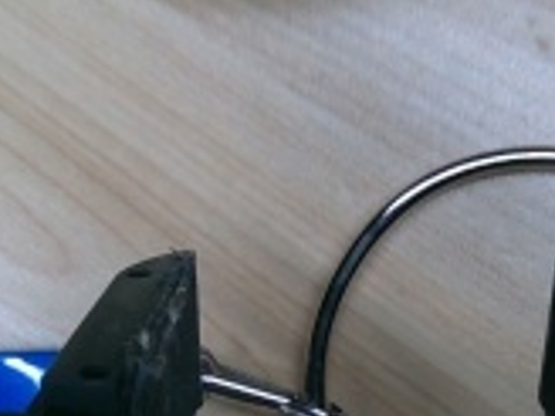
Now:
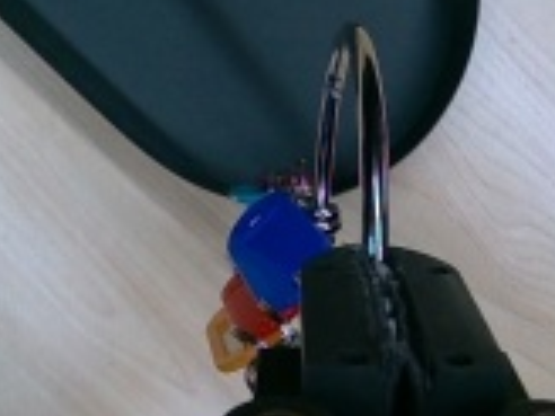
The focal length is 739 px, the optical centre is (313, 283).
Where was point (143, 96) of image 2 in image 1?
out of view
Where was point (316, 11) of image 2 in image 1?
out of view
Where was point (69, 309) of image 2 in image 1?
out of view
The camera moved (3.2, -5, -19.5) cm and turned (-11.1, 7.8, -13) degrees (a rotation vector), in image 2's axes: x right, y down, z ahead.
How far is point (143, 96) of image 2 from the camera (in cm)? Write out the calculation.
Match in image 1: out of view, so can't triangulate
Depth by eye ≈ 29.5 cm
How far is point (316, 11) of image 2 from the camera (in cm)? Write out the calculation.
Match in image 1: out of view, so can't triangulate
Depth by eye ≈ 29.8 cm
